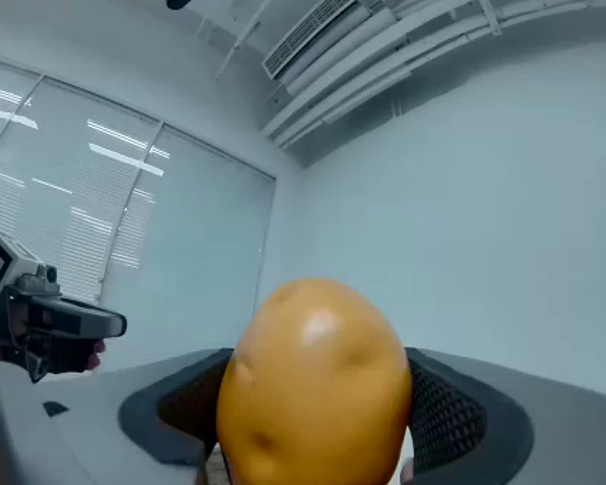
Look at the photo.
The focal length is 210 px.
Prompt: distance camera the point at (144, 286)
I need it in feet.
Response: I'd say 4.2 ft.

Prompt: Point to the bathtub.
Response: No bathtub in view, so I can't say.

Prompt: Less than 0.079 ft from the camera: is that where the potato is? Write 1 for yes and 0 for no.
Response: 0

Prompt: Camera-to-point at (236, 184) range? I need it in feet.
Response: About 6.0 ft.

